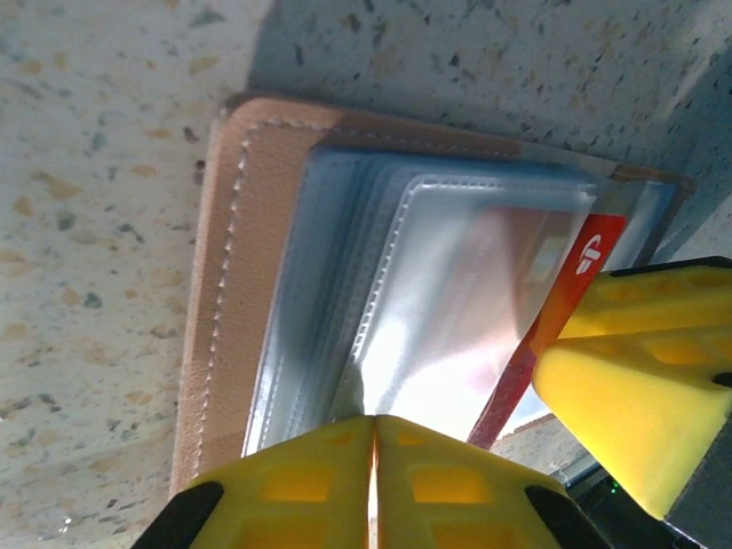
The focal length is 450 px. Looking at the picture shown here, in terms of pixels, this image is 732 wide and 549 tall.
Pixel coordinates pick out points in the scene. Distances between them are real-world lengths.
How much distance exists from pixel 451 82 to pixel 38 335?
0.234 ft

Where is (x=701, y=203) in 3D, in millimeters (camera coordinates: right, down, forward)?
(130, -27, 171)

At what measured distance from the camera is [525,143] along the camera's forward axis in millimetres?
89

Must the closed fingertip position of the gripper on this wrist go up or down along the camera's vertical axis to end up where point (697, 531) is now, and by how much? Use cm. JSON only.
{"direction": "down", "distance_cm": 2.3}

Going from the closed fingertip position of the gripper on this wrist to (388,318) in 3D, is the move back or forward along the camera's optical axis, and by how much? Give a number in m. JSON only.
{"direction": "back", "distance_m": 0.017}

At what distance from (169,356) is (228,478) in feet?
0.071

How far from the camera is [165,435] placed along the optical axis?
0.080 meters

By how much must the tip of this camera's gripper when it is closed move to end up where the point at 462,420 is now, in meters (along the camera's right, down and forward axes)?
(0.024, 0.004, 0.024)

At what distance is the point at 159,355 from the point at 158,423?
0.016 m

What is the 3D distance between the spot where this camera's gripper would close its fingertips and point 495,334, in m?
0.035

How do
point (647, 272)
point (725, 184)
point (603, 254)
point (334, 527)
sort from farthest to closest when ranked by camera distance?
point (725, 184) → point (647, 272) → point (603, 254) → point (334, 527)

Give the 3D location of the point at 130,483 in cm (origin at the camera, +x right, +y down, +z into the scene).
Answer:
(-4.4, 3.9, 8.2)

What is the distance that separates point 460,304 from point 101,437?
0.219 feet

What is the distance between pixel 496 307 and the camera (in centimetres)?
9.4

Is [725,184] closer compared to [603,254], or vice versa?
[603,254]

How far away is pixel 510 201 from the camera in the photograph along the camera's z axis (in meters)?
0.076

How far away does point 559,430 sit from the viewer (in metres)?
0.238

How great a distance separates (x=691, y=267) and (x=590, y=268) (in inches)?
2.01

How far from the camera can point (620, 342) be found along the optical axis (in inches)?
4.20

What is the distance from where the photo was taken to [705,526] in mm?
97

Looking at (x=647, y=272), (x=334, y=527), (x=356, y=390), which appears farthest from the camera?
(x=647, y=272)

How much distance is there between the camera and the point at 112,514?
0.275ft

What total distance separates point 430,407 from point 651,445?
0.048 m

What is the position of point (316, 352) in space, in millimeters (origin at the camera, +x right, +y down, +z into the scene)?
(-8, 13, 76)

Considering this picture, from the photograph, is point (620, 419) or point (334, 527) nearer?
point (334, 527)

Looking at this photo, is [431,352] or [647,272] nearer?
[431,352]

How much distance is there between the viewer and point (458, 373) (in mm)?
101
